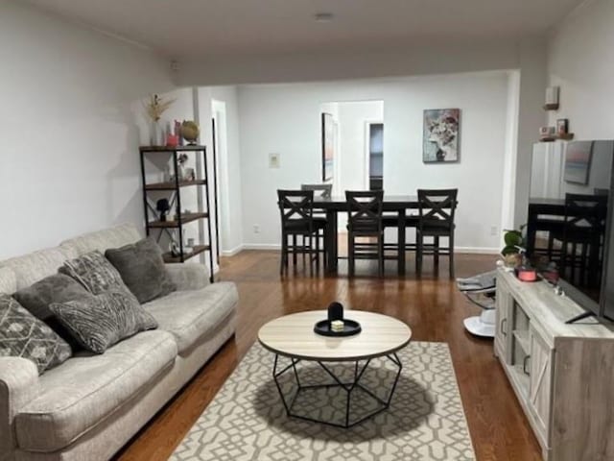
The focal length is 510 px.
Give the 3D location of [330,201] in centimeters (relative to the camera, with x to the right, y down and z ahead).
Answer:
(29, -36, 634)

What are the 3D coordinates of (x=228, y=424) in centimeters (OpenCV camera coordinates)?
(-43, 106, 281)

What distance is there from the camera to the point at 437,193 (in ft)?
19.2

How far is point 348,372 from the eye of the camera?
3.46 m

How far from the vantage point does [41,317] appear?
8.95 ft

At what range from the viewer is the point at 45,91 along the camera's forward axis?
3.62 meters

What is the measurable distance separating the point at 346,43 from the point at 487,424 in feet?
11.9

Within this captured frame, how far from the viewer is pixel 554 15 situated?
401 centimetres

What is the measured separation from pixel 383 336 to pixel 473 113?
5037 mm

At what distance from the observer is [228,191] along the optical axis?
24.5 feet

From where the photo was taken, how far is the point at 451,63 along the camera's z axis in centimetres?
497

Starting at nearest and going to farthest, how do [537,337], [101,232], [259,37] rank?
1. [537,337]
2. [101,232]
3. [259,37]

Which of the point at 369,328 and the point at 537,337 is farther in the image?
the point at 369,328

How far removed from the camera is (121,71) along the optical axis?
4.57 m

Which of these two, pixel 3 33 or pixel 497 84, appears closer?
pixel 3 33

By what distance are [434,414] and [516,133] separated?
3.18 metres

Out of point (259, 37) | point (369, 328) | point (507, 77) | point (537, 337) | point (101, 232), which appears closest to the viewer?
point (537, 337)

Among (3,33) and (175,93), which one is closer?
(3,33)

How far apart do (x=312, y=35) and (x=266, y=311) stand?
2541 millimetres

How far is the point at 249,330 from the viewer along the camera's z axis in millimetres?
4320

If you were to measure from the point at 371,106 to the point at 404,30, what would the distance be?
17.4 ft

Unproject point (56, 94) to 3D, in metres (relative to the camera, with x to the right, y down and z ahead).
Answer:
(-1.82, -0.98, 3.73)

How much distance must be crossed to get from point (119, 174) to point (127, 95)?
729 mm
